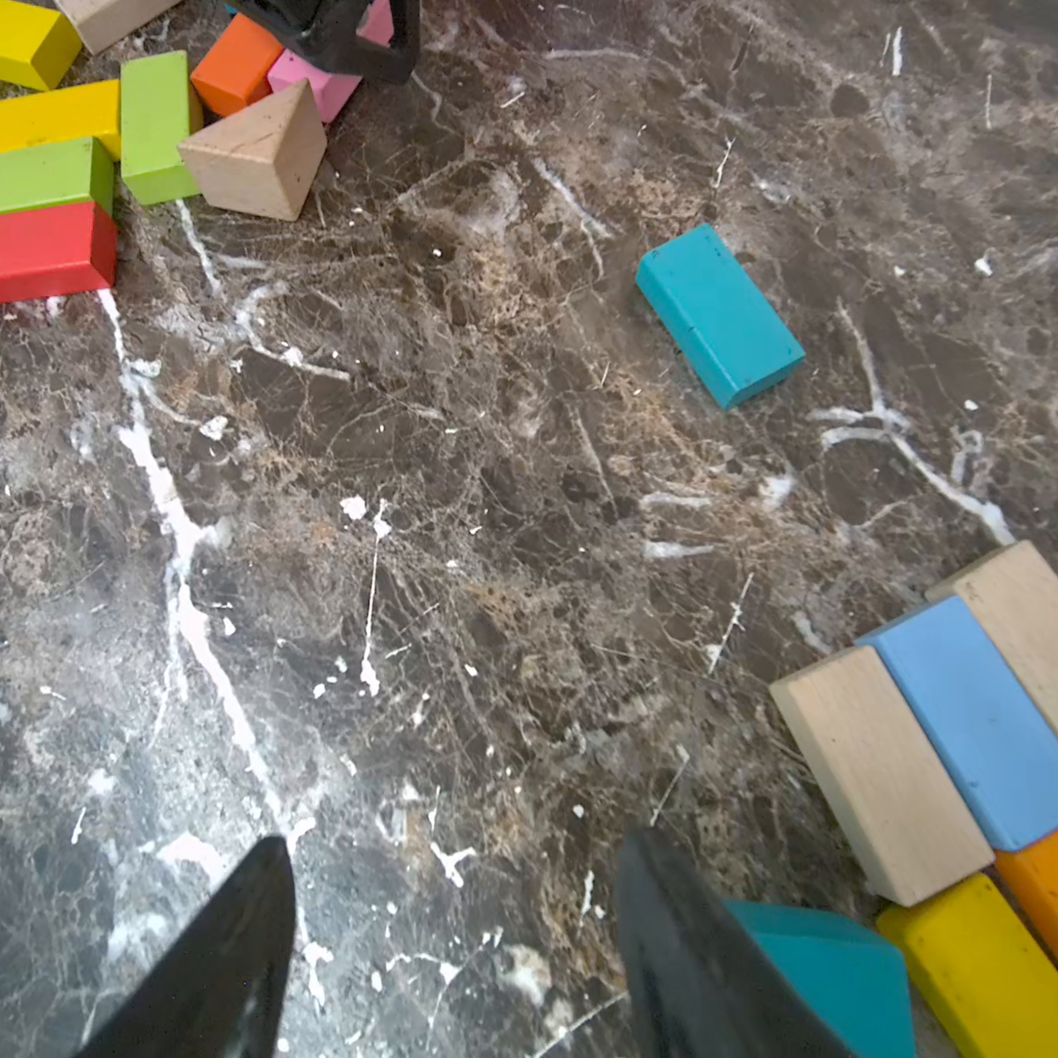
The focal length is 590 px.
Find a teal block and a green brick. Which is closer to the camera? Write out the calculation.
Teal block: at (729, 332), depth ≈ 20.8 cm
Green brick: at (59, 174), depth ≈ 24.4 cm
Depths: 20.8 < 24.4
Closer: teal block
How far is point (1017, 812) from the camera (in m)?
0.163
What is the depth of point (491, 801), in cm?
18.5
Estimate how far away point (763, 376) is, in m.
0.203
